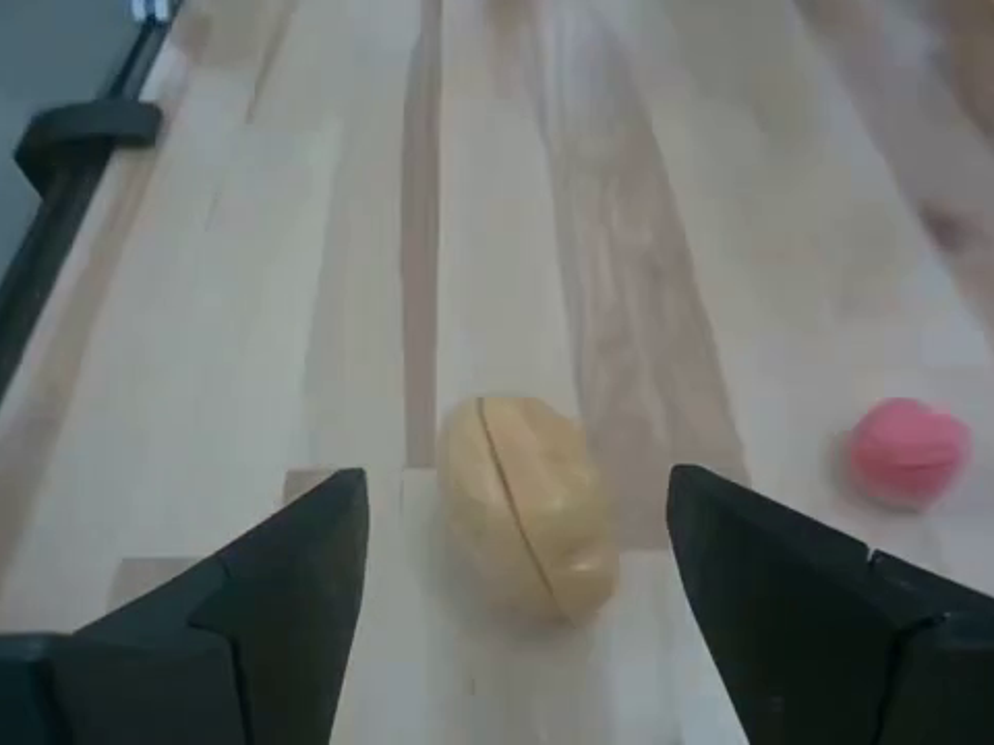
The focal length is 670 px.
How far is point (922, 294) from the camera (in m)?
0.228
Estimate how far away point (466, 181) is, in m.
0.271
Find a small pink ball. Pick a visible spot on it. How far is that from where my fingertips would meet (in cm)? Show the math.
Where the fingertips would meet: at (519, 491), depth: about 10.9 cm
Small pink ball: at (905, 445), depth: about 17.5 cm
Forward = object depth - fingertip depth = 17.5 - 10.9 = 6.6 cm
Right of the fingertips: about 10.8 cm
Down from the fingertips: about 0.0 cm
Straight-line distance = sqrt(forward^2 + right^2 + down^2) = sqrt(6.6^2 + 10.8^2 + 0.0^2) = 12.7 cm
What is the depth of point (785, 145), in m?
0.275
